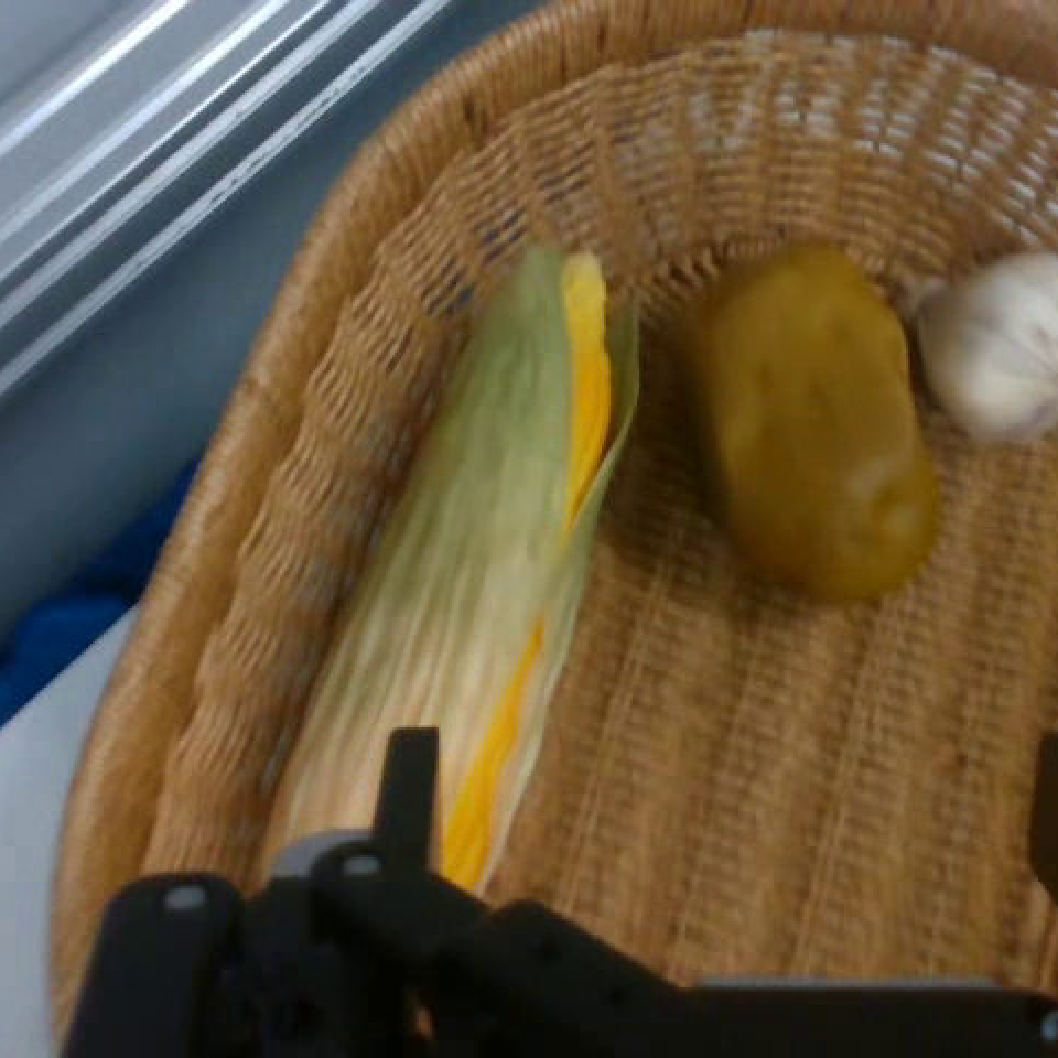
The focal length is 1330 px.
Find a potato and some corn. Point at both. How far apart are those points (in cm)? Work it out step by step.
Potato: at (818, 419), depth ≈ 31.7 cm
Corn: at (441, 616), depth ≈ 30.2 cm
Gap across the image ≈ 10.0 cm
Depth gap = 31.7 − 30.2 = 1.5 cm
Distance = √(gap across the image² + depth gap²) = √(10.0² + 1.5²) = 10.1 cm
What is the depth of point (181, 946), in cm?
11.1
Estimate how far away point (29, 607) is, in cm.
62.6
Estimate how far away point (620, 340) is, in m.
0.360
